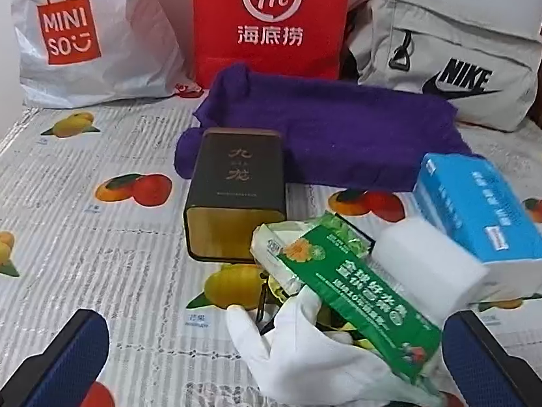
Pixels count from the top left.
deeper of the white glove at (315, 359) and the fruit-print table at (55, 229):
fruit-print table
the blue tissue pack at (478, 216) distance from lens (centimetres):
32.2
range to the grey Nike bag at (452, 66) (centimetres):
55.1
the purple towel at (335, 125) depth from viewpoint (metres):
0.534
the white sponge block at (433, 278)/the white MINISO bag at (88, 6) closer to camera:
white sponge block
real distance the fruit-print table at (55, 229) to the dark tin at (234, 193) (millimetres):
187
